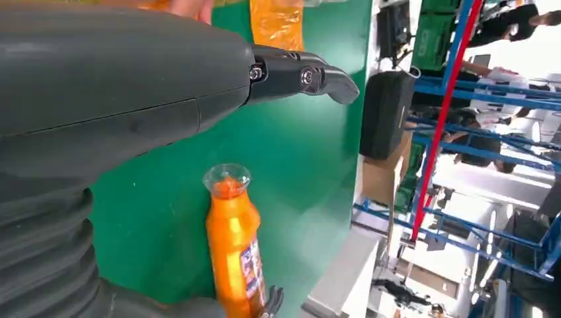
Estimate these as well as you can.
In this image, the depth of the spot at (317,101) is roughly 595 mm.
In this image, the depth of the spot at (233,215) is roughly 388 mm.
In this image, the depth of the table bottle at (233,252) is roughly 400 mm.
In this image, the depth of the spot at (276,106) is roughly 492 mm.
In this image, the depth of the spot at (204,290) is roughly 455 mm.
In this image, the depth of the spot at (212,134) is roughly 392 mm.
